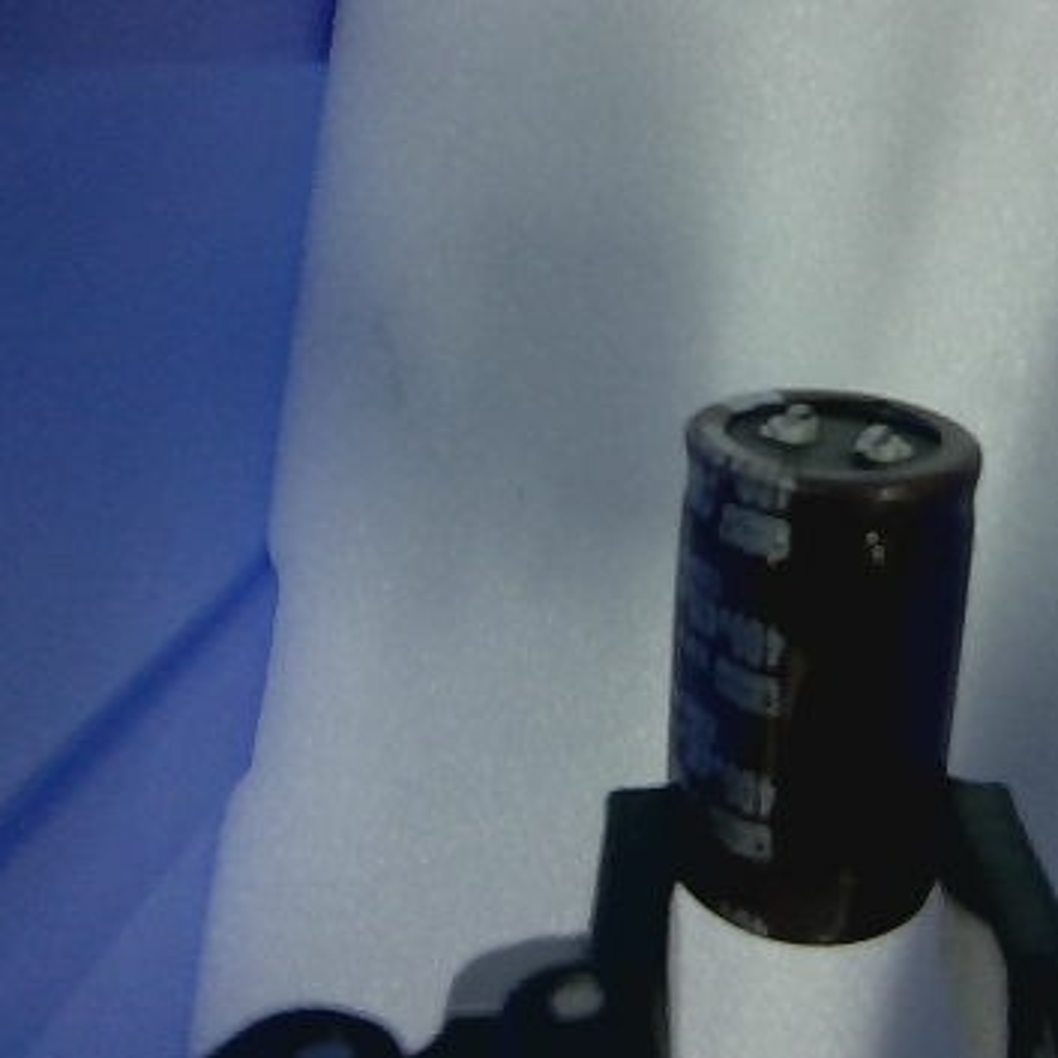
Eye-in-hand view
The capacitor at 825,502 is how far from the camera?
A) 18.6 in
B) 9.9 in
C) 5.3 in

C) 5.3 in

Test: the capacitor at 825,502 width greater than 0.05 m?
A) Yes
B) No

B) No

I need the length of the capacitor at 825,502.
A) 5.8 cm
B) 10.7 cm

A) 5.8 cm

